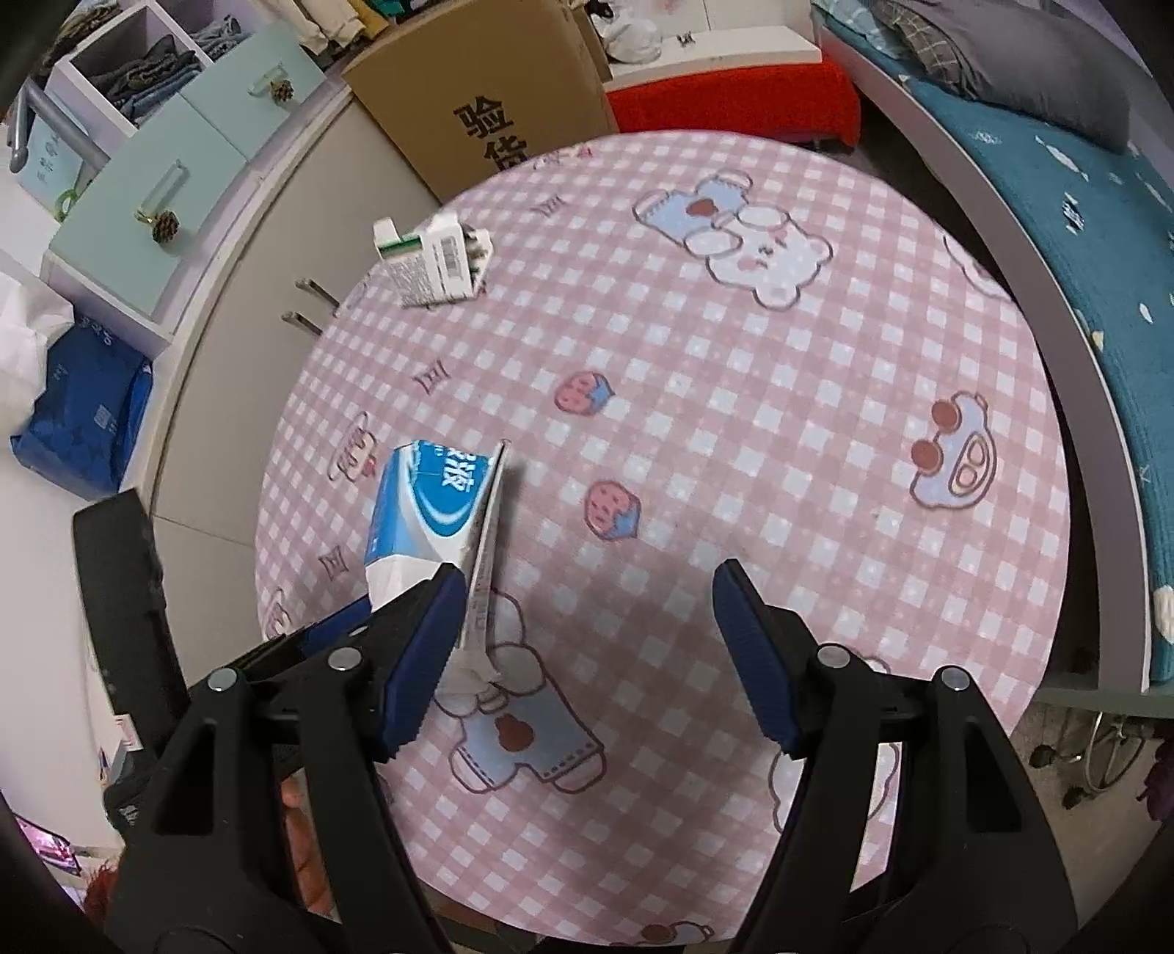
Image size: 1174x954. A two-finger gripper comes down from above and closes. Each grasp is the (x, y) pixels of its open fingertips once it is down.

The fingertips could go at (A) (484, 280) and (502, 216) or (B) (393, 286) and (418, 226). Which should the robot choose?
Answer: B

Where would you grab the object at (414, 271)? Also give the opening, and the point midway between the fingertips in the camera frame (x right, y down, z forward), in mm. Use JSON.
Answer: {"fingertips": [[381, 288], [415, 228]], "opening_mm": 59, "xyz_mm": [-142, -145, 294]}

